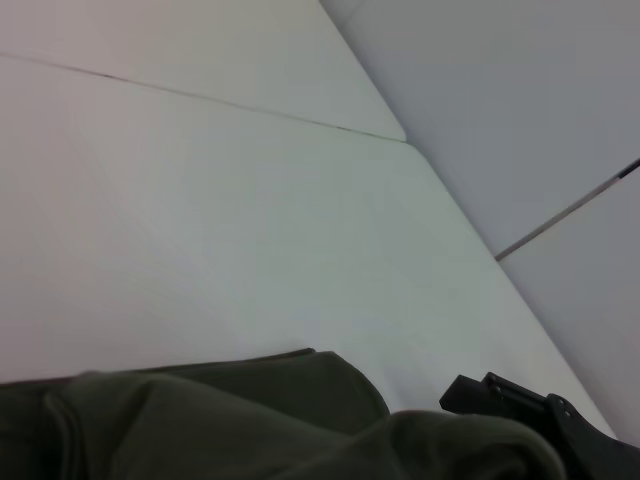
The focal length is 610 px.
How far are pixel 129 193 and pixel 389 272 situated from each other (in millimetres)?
237

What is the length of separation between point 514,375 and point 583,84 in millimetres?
322

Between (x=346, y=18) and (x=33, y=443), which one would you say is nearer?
(x=33, y=443)

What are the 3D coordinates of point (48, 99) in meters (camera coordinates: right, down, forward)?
(-0.145, -0.079, 0.337)

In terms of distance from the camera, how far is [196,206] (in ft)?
1.217

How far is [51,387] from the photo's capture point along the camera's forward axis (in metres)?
0.238

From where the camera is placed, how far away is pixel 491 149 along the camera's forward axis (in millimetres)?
710

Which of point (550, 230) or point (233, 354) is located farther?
point (550, 230)

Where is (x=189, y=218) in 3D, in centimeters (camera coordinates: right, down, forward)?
(-7.3, -1.5, 36.0)

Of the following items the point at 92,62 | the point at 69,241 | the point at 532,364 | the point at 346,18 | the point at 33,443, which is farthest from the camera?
the point at 346,18

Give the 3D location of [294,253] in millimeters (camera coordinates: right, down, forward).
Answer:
(-13, 7, 417)

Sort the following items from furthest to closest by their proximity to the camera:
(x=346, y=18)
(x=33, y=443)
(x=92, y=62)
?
1. (x=346, y=18)
2. (x=92, y=62)
3. (x=33, y=443)

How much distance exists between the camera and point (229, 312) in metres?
0.334

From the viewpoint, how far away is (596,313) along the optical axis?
25.82 inches

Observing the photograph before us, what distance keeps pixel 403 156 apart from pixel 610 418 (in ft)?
1.178

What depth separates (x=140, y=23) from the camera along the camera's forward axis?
0.459 metres

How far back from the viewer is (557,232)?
674mm

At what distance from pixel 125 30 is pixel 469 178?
1.433ft

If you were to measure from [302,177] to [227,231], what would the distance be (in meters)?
0.133

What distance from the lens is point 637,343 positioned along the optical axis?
25.03 inches

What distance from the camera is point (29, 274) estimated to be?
261mm

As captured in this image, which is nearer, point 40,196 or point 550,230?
point 40,196

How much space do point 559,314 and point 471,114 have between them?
0.820 ft
